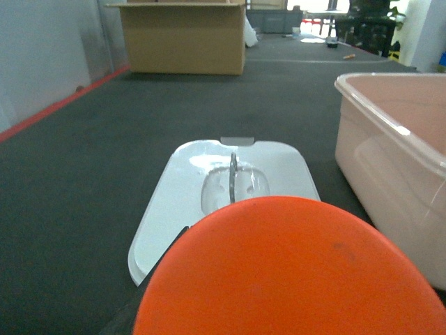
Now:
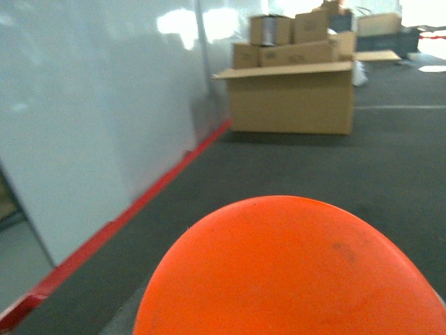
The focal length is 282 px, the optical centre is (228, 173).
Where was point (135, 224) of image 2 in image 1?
[20, 139]
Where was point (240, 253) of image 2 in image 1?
moved
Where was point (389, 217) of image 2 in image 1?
[270, 120]
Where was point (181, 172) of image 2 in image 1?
[73, 101]
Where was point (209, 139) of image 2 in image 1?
[104, 79]
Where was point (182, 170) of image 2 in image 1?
[74, 100]
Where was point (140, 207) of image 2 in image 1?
[25, 127]
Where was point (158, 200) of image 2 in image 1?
[47, 121]
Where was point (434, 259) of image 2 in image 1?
[300, 139]
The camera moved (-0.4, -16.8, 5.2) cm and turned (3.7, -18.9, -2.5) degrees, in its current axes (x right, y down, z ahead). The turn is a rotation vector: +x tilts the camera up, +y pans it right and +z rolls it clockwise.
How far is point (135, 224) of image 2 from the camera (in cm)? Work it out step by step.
Same point in image 1: (20, 139)
Lens distortion: small
Corrected for the turn = (20, 139) rotated by (-3.7, 18.9, 2.5) degrees = (141, 156)
Shift in y = 156 - 224 = -68 px
Pixels from centre = 156 - 173 = -17 px
Depth = (focal length * move down - pixels from centre * move ahead) / shift = (282 * (-16.8) - (-17) * 5.2) / (-68) = (-4737.6 - (-88.4)) / (-68) = -4649.2 / (-68) = 68.4 cm
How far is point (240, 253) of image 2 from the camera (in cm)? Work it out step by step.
Same point in image 1: it moved, so can't triangulate
Estimated depth: about 7.5 cm
